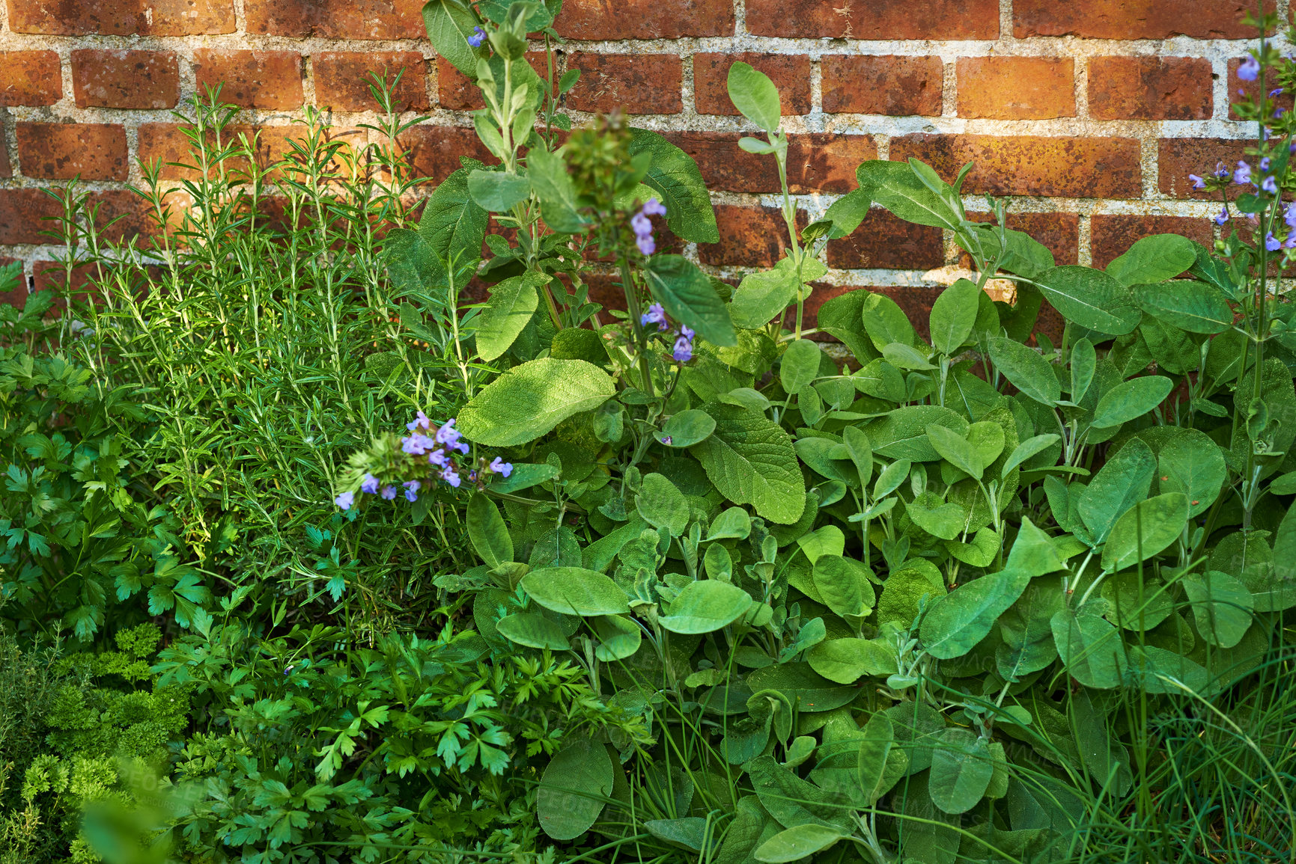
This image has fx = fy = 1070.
Find out if the large green leaf at column 534, row 402 is farther than 40 centimeters from the camera
Return a boolean.
True
Is the distance from the camera to the red brick at column 1031, row 164 greater than the distance to the surface at column 949, row 554? Return a boolean.
True
Give me the depth of the surface at column 68, row 107. Round it.
102 centimeters.
Say how far the large green leaf at column 534, row 402 is from the red brick at column 1031, row 164. Round it.
50 centimeters.
